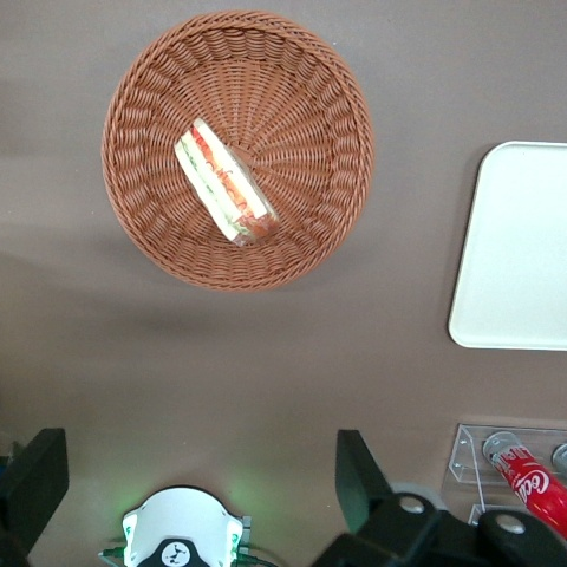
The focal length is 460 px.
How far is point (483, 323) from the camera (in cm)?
61.1
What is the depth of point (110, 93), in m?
0.52
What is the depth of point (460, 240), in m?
0.58
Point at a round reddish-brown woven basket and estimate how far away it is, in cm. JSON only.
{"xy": [320, 118], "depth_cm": 51.7}
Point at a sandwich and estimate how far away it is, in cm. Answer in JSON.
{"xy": [221, 183], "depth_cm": 46.3}
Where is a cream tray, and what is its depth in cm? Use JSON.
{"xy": [543, 248], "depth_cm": 57.7}
